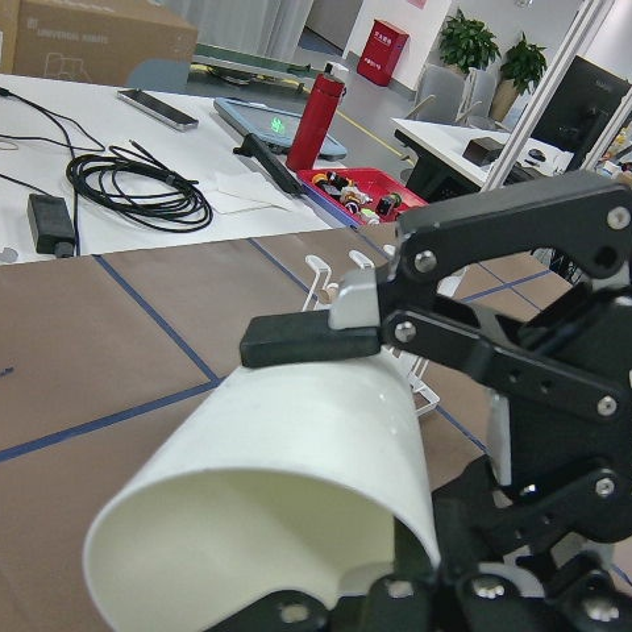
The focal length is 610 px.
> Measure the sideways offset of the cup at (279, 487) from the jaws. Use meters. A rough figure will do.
0.05 m left
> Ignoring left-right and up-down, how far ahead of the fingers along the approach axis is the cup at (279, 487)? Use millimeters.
~28 mm
